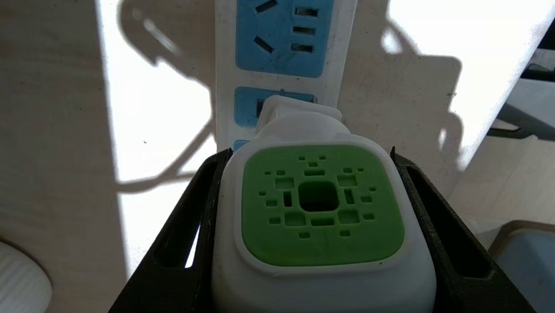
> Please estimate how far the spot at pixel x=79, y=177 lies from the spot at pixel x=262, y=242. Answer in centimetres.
20.0 cm
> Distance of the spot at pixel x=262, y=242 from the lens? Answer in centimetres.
7.5 cm
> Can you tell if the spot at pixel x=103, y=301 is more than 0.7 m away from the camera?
no
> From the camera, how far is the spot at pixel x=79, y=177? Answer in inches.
9.0 in
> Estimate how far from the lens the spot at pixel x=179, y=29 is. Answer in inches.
7.1 in
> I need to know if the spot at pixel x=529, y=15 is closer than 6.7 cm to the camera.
no
